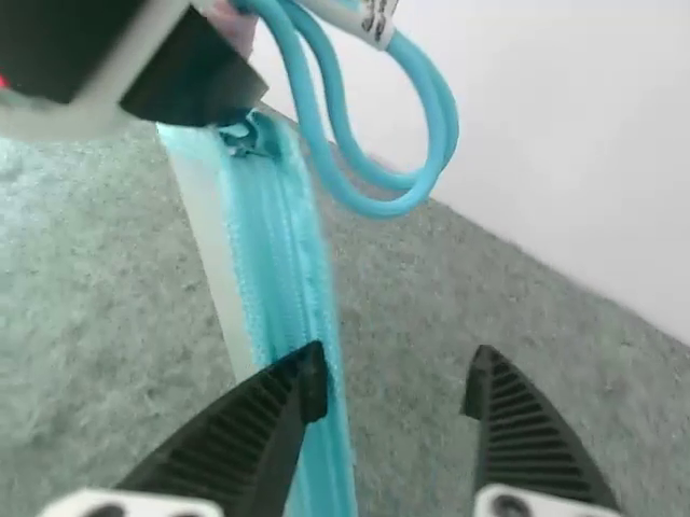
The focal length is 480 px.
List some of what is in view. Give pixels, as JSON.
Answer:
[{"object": "zip band", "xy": [286, 248]}]

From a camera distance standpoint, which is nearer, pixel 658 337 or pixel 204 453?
pixel 204 453

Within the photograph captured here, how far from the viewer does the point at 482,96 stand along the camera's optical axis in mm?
397

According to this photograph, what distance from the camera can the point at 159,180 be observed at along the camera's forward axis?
382 millimetres

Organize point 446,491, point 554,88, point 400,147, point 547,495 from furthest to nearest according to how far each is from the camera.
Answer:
point 400,147, point 554,88, point 446,491, point 547,495

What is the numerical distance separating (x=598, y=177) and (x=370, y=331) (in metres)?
0.226

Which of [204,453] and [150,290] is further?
[150,290]

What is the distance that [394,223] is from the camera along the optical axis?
0.412 metres

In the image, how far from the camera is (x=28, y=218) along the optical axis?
336mm

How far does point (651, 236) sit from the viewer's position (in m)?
0.404

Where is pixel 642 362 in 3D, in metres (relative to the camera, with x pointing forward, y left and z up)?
(0.390, -0.229, -0.083)

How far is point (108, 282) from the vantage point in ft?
1.051

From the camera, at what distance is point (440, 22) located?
378mm

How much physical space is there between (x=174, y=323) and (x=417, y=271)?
0.602 ft

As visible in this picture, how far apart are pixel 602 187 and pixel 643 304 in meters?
0.116

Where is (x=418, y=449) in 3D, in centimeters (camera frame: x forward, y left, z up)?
(30.2, -4.0, -11.8)

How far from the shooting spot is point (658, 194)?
38.2cm

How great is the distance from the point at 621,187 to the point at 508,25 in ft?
0.514
